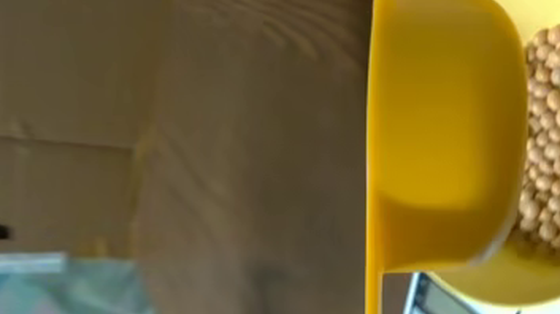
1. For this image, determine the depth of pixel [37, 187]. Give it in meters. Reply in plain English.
From where the picture was taken, pixel [37, 187] is about 0.912m away.
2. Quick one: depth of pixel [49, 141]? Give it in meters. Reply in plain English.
From the lens, pixel [49, 141] is about 0.894m away.
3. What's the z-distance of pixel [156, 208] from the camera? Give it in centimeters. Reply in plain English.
Pixel [156, 208] has a depth from the camera of 84.2cm.
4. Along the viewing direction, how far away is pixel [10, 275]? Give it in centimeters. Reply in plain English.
The distance between the lens and pixel [10, 275] is 94.7cm.
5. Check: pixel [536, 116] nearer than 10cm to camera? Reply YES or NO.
NO
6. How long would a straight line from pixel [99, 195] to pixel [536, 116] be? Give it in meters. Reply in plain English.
In the real scene, pixel [99, 195] and pixel [536, 116] are separated by 0.873m, point to point.
